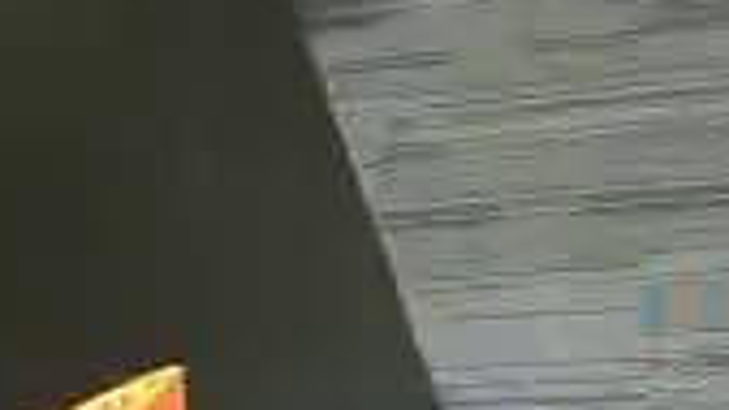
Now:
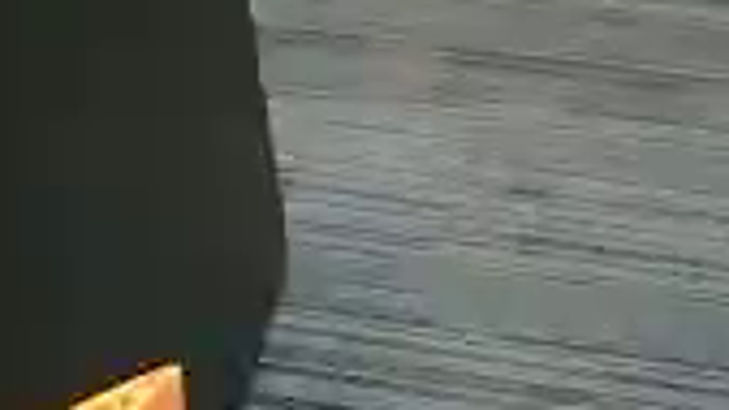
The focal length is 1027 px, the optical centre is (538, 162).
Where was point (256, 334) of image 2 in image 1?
out of view
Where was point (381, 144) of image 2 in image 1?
[540, 331]
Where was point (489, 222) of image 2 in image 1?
[687, 406]
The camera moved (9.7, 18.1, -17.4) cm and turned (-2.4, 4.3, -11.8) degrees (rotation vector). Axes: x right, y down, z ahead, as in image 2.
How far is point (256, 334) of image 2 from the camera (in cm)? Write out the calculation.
In image 1: out of view, so can't triangulate
Estimated depth: about 121.8 cm
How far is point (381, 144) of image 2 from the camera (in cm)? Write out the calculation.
In image 1: (540, 331)
Lens distortion: small
Without the rotation = (540, 331) rotated by (2.4, -4.3, 11.8) degrees = (433, 277)
Disparity in y = 277 - 144 = 133 px
Pixels from centre = 277 - 162 = 115 px
Depth = (focal length * move down - pixels from centre * move ahead) / disparity = (1027 * 18.1 - 115 * (-17.4)) / 133 = (18588.7 - (-2001)) / 133 = 20589.7 / 133 = 154.8 cm
